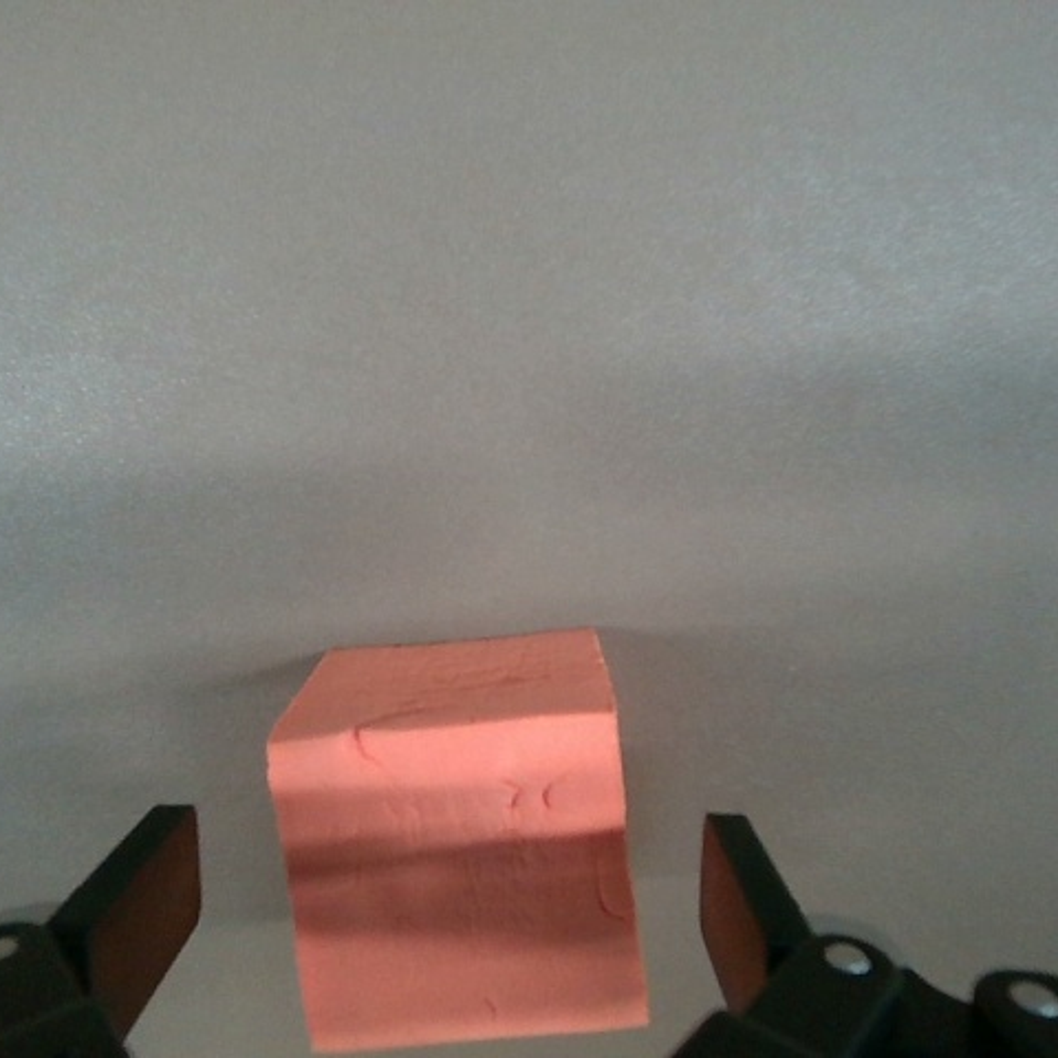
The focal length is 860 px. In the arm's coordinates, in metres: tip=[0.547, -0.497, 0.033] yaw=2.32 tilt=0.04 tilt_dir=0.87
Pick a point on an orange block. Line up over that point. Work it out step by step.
Orange block: at (457, 862)
Going straight down, the gripper lands at: (451, 861)
Gap right in the image ≈ 0.002 m
Gap up in the image ≈ 0.011 m
Image right, in the arm's axes = (cos(yaw), sin(yaw)) = (cos(2.32), sin(2.32)) = (-0.681, 0.732)
Image up, in the arm's axes = (-sin(yaw), cos(yaw)) = (-0.732, -0.681)
Move = gap right × image right + gap up × image up = 0.002 × (-0.681, 0.732) + 0.011 × (-0.732, -0.681) = (-0.009, -0.006) m
Target = tip + move = (0.547, -0.497) + (-0.009, -0.006) = (0.538, -0.503) m
Distance to move = √((-0.009)² + (-0.006)²) = 0.011 m
Already lined up (within 0.02 m)? 0.011 < 0.02, so yes
